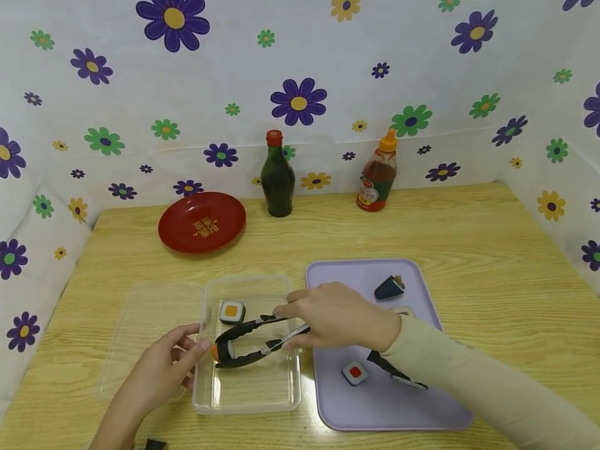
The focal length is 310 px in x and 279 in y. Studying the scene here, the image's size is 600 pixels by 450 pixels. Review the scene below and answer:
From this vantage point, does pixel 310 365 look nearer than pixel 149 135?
Yes

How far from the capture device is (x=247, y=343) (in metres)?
0.523

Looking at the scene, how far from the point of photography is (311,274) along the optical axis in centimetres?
61.1

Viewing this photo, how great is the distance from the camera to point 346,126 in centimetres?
58.7

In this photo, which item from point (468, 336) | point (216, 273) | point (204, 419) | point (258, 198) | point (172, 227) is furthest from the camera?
point (258, 198)

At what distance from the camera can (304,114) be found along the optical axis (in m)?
0.566

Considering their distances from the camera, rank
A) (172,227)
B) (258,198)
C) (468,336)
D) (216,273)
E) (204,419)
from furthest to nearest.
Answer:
(258,198) > (172,227) > (216,273) > (468,336) > (204,419)

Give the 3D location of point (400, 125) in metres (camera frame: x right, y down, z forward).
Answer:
(0.184, -0.206, 0.592)

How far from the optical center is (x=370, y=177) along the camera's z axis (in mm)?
655

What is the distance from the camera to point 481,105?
580 millimetres

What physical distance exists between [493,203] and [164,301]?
0.743 m

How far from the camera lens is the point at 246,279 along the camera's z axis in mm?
596

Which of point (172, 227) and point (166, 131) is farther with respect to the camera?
point (172, 227)

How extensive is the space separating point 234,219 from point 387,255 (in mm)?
338

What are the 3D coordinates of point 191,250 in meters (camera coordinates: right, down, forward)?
(-0.239, 0.061, 0.659)

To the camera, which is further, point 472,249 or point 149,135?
point 472,249

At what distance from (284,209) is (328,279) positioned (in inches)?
7.99

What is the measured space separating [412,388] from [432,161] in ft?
1.610

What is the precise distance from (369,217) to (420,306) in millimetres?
245

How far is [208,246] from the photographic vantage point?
664 mm

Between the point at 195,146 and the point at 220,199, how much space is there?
15.0 cm

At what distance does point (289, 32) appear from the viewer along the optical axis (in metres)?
0.459

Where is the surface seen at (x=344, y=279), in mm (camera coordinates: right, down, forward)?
(83, 117, 602)
